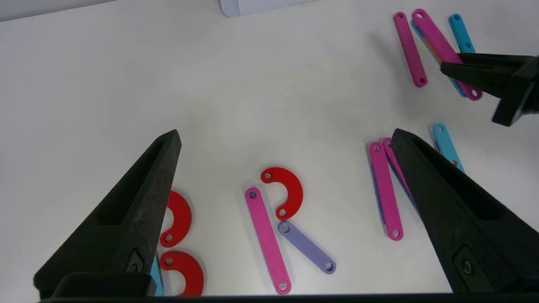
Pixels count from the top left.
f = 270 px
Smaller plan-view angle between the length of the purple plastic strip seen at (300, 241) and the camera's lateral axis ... 41 deg
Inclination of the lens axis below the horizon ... 76 deg
